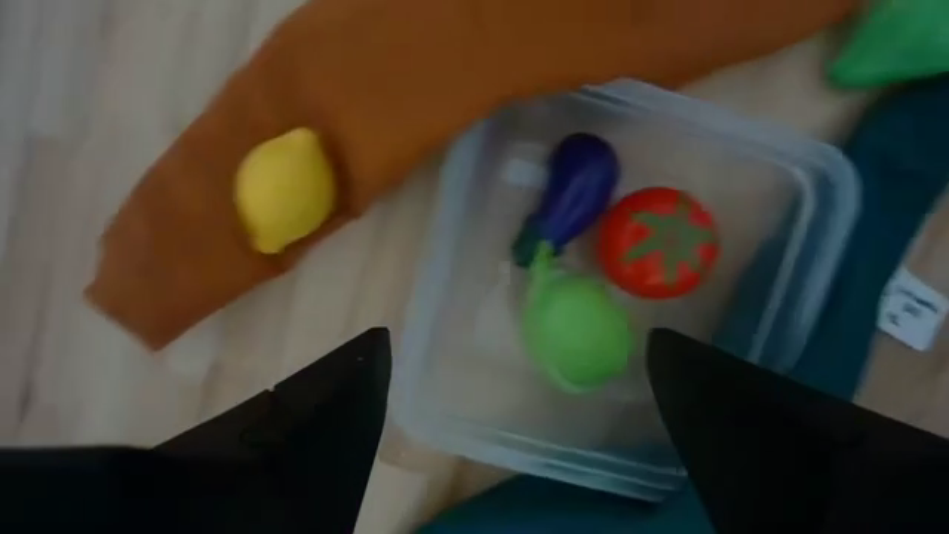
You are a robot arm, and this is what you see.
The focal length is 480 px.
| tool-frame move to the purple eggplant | 3.2 cm to the right, then 1.3 cm up, then 13.4 cm forward |
